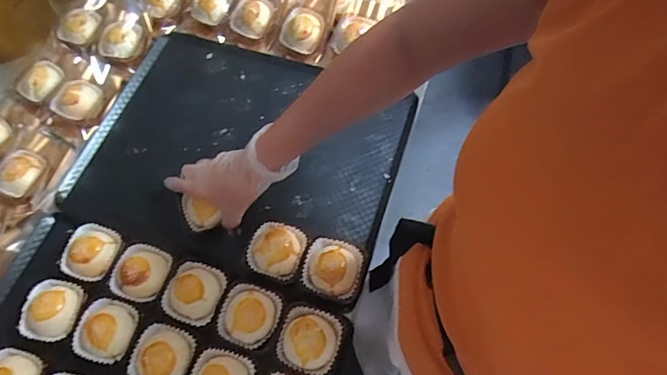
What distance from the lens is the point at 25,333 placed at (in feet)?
1.688

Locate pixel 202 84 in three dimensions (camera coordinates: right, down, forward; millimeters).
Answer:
(-216, -169, 718)

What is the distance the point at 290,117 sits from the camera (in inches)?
18.90

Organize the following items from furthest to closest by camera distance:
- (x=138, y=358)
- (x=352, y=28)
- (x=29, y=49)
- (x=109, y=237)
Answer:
(x=29, y=49)
(x=352, y=28)
(x=109, y=237)
(x=138, y=358)

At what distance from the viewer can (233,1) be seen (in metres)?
0.739

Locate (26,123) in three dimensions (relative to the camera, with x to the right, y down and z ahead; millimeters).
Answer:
(-480, -101, 665)

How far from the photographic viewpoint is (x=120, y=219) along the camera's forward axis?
0.605 m

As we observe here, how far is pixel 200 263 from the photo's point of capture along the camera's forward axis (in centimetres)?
55.0

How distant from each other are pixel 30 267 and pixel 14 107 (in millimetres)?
253

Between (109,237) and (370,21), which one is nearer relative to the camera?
(109,237)

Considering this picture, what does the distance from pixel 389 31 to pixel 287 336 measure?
34.3cm

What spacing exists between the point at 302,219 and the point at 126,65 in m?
0.418

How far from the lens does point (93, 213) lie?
598mm

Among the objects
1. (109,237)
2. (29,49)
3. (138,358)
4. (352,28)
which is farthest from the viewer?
(29,49)

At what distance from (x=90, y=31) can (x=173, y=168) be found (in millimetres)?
328

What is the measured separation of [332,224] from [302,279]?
0.300ft

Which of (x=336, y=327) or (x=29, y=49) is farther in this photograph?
(x=29, y=49)

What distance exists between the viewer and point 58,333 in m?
0.514

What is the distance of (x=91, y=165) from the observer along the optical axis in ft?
2.124

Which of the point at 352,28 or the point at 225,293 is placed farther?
the point at 352,28

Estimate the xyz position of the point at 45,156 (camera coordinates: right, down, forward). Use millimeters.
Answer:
(-432, -47, 640)

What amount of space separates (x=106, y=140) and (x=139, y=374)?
355 millimetres

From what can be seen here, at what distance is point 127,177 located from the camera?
632 millimetres
